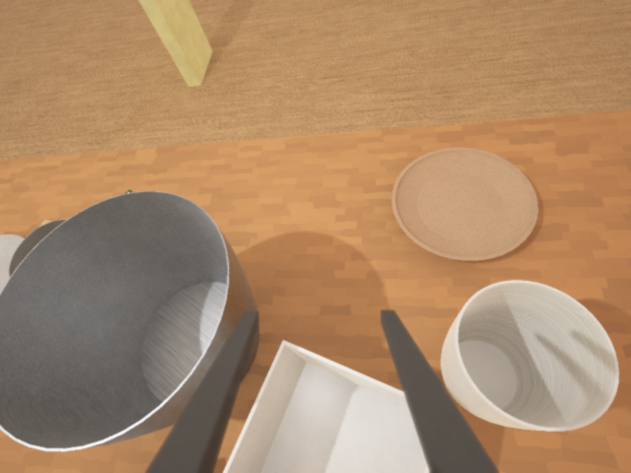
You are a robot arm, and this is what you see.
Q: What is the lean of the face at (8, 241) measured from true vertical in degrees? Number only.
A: 73
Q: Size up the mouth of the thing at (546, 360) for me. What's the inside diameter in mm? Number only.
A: 95
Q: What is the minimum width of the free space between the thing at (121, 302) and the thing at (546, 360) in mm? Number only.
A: 170
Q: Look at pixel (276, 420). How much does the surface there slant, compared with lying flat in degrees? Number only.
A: 90
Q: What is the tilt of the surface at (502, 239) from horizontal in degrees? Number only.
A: 23
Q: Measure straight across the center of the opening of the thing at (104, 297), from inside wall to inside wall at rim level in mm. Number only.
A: 213
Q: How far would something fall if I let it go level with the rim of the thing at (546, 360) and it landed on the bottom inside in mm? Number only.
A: 145
